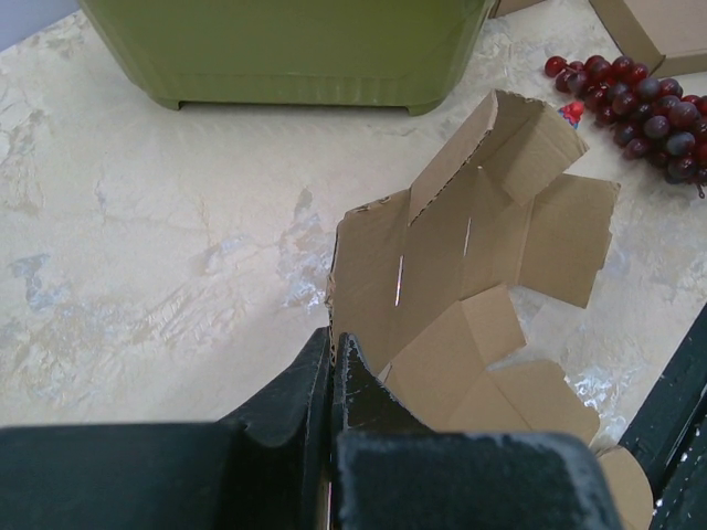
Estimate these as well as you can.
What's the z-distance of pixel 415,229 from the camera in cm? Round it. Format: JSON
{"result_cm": 22}

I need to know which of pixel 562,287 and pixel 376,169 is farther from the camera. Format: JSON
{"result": "pixel 376,169"}

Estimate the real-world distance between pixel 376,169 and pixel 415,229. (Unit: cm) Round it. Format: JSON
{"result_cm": 21}

